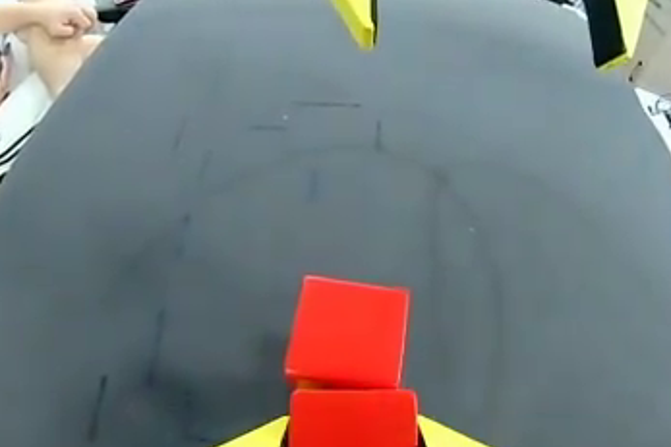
Report the depth value at the red cube near x=347, y=337. Roughly is fine. Write numbers in words.

Eleven centimetres.

Looking at the red cube near x=347, y=337, how wide is it? Roughly is fine. Write numbers in words.

Three centimetres.

